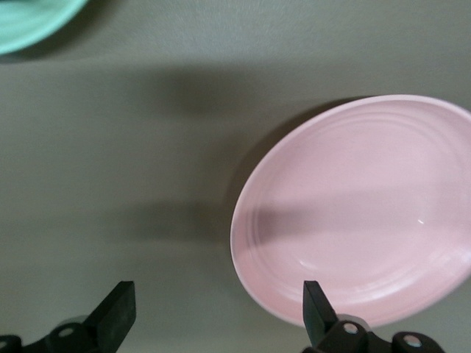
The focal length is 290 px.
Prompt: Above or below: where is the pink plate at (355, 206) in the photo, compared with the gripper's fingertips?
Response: above

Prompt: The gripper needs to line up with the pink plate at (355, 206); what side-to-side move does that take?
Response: right 9.8 centimetres

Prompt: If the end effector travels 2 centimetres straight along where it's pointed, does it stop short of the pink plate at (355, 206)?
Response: yes

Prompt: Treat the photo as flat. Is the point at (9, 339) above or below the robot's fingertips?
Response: below

